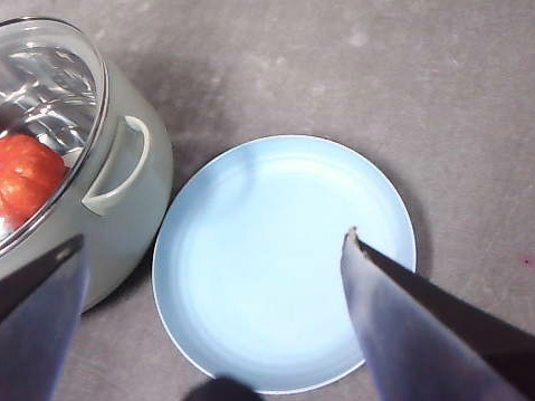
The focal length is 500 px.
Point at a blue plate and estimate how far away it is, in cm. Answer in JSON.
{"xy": [249, 297], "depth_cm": 38.7}
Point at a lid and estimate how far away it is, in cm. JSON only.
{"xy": [39, 73], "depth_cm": 45.9}
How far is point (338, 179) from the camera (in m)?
0.405
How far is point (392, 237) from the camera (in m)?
0.366
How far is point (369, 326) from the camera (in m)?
0.112
